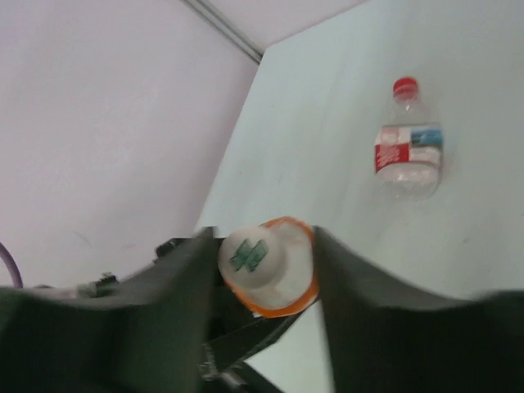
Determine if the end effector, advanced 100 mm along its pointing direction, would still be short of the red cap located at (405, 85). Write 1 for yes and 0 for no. 1
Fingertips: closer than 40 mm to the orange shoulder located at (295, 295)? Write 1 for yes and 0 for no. 0
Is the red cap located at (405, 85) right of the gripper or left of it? Right.
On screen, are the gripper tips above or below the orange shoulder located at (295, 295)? Above.
